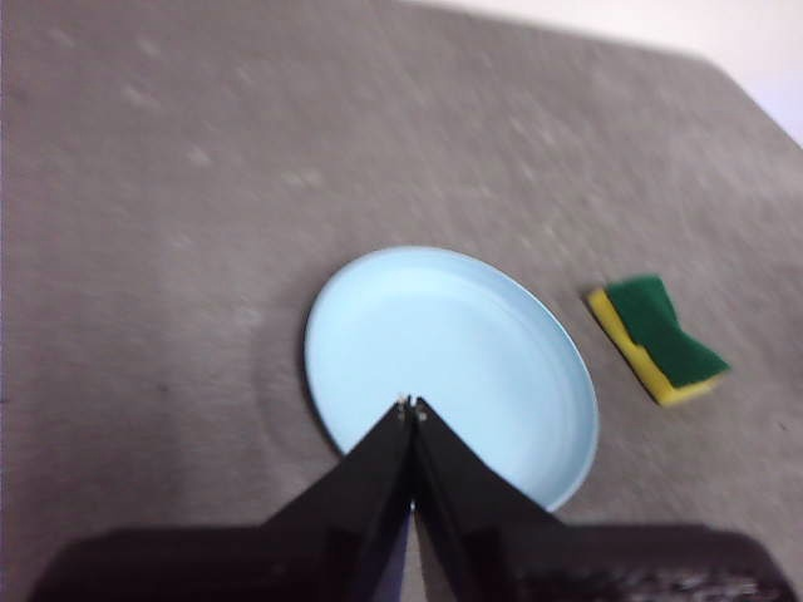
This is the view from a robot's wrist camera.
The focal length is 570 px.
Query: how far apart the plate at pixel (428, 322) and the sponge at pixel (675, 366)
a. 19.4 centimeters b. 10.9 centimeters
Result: a.
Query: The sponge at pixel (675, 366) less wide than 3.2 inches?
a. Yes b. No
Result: a.
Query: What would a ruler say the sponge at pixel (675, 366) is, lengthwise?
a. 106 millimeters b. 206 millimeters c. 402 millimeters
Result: a.
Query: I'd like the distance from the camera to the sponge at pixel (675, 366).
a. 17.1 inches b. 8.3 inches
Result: a.
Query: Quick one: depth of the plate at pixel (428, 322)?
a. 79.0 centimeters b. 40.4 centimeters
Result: b.
